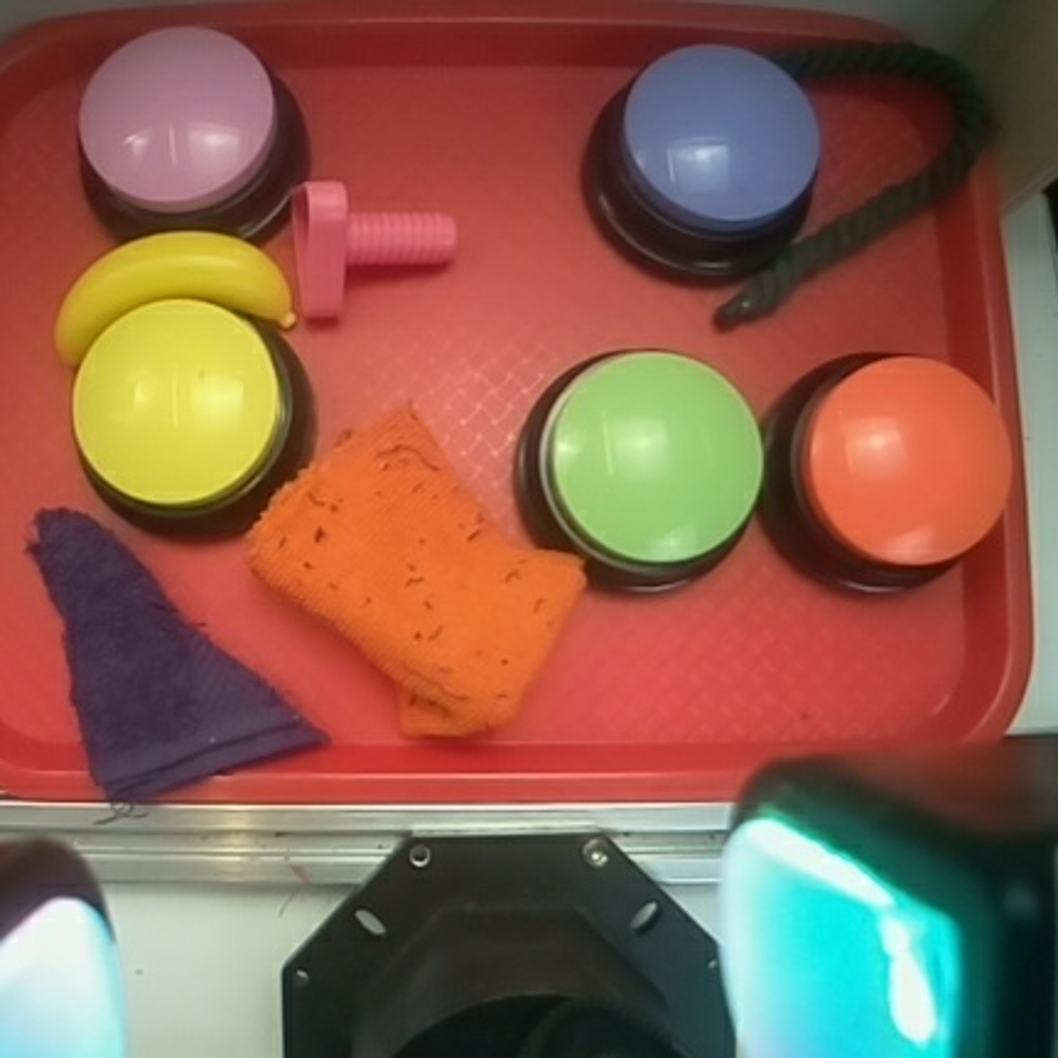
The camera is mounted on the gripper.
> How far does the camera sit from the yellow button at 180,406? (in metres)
0.263 m
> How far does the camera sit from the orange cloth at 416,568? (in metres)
0.263 m
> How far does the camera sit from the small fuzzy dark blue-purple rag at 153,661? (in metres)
0.275 m
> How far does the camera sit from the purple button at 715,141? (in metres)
0.279 m
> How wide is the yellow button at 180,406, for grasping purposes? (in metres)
0.074 m
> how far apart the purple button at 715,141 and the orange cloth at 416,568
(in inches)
7.4 in
